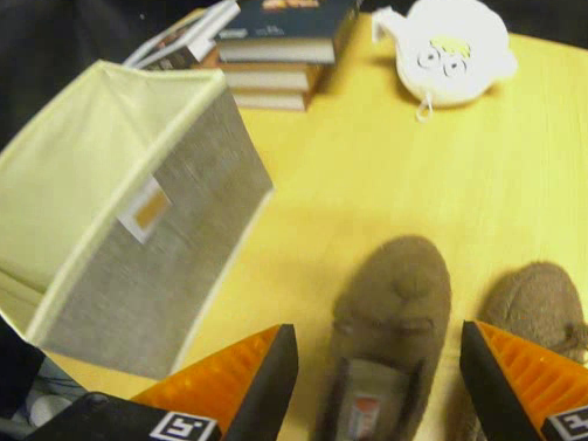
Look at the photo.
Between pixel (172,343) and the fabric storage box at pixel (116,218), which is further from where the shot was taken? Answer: pixel (172,343)
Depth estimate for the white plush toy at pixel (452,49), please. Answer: 14.5 inches
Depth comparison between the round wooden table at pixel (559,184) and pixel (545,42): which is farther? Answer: pixel (545,42)
